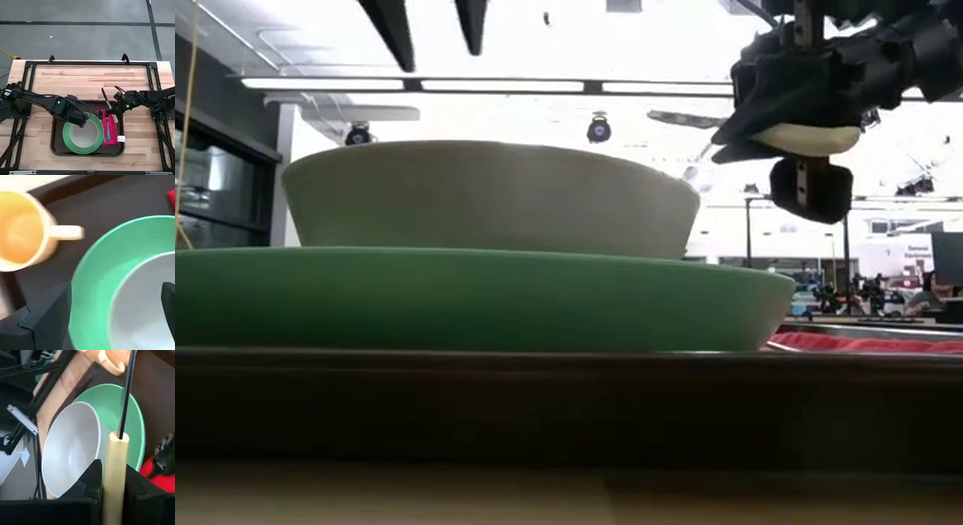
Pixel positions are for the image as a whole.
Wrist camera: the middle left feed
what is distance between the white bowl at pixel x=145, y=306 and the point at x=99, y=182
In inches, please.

7.6

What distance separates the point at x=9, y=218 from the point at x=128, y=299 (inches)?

7.9

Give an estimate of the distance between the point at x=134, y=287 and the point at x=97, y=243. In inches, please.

3.3

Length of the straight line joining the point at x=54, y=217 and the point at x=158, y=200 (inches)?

6.2

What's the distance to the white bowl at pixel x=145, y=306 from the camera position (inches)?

11.2

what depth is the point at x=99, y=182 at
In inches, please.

11.3

